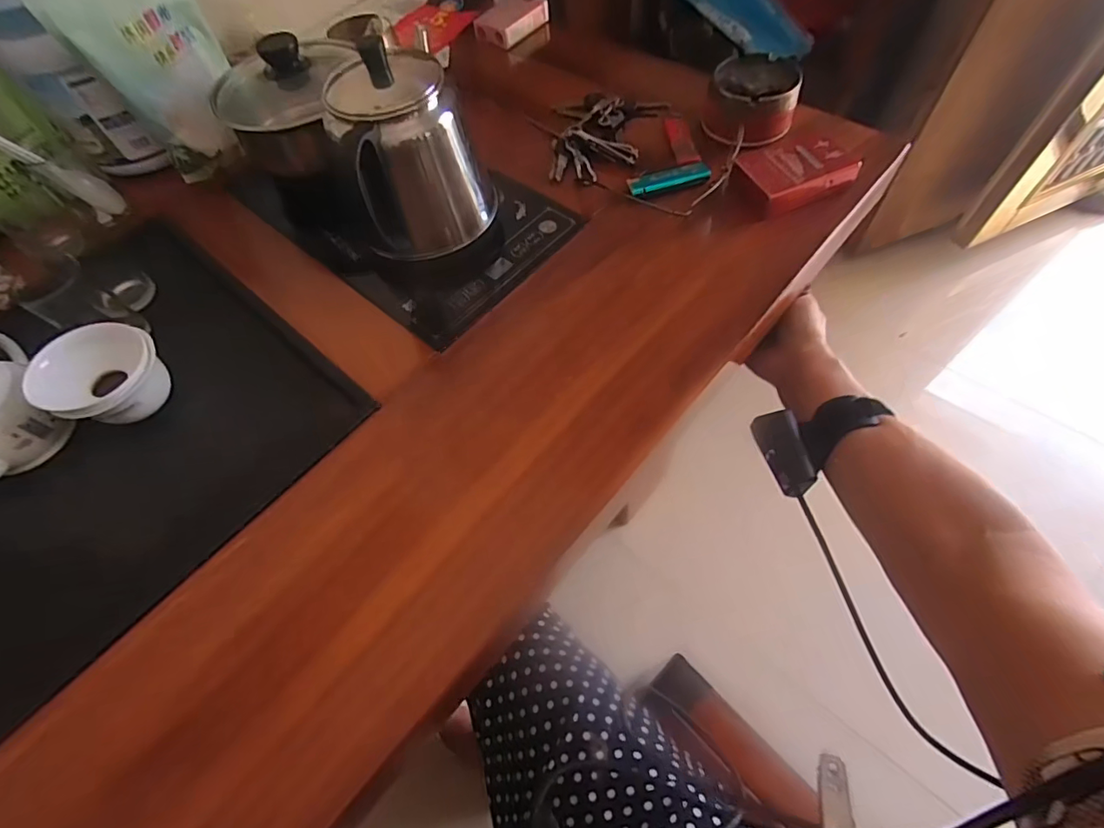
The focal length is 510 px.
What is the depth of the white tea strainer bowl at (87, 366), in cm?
40.3
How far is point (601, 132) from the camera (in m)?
0.507
